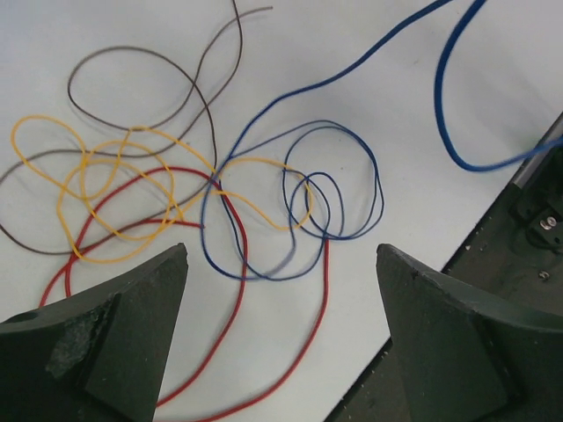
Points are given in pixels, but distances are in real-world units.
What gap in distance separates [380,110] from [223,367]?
0.286m

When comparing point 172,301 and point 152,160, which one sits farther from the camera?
point 152,160

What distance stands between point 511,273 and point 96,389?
37.0cm

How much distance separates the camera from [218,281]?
0.283 meters

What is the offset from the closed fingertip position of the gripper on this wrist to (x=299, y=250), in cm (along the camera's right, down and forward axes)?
(1.5, 1.4, 15.4)

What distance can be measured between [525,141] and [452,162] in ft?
0.344

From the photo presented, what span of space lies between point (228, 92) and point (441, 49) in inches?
10.09

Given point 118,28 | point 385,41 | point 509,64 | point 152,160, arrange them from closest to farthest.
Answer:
point 152,160 < point 118,28 < point 385,41 < point 509,64

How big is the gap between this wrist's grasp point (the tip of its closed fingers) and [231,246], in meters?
0.149

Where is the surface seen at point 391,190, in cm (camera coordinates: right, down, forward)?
(10.5, -2.3, 33.6)

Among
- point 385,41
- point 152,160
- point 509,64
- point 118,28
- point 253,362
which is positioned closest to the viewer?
point 253,362

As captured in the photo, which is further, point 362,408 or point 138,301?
point 362,408

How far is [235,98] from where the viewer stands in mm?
327

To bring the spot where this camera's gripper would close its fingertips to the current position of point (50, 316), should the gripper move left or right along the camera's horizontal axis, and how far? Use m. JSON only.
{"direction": "left", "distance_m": 0.051}

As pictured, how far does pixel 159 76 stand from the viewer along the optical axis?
0.318 m

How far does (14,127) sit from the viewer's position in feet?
0.918

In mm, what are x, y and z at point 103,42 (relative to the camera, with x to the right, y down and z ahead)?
(-168, -159, 315)

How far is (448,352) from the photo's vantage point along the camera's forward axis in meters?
0.086

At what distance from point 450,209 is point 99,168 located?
0.329m

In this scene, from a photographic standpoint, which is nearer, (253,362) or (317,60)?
(253,362)

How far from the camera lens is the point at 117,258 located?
259 mm

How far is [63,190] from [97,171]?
29 mm

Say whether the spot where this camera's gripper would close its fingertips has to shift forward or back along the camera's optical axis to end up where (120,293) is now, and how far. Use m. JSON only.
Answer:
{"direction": "back", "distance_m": 0.056}

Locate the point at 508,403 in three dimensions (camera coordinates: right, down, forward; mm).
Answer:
(44, 37, 67)

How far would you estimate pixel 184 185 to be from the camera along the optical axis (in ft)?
0.974

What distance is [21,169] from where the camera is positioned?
0.274 metres

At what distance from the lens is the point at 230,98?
0.327 meters
